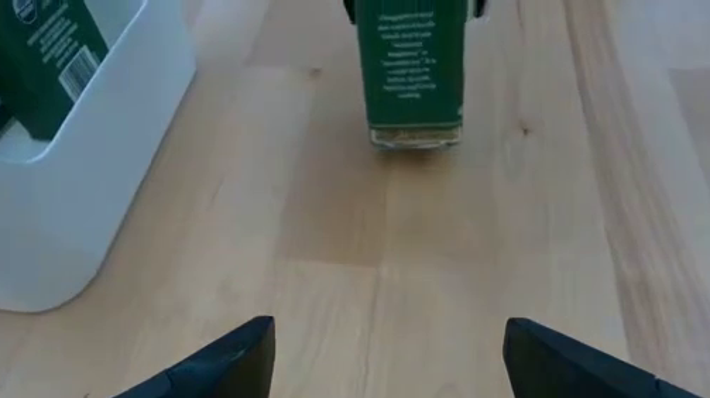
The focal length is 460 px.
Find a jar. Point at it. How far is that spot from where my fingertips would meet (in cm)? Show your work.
Where the fingertips would meet: at (378, 339), depth ≈ 11.0 cm
Jar: at (410, 71), depth ≈ 18.2 cm
Ahead = object depth − fingertip depth = 18.2 − 11.0 = 7.2 cm
Right of the fingertips ≈ 1.9 cm
Down from the fingertips ≈ -9.4 cm
Total distance = √(ahead² + right² + down²) = √(7.2² + 1.9² + (-9.4)²) = 12.0 cm
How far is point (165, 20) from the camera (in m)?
0.229
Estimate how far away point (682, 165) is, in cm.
20.8
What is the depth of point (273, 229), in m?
0.206
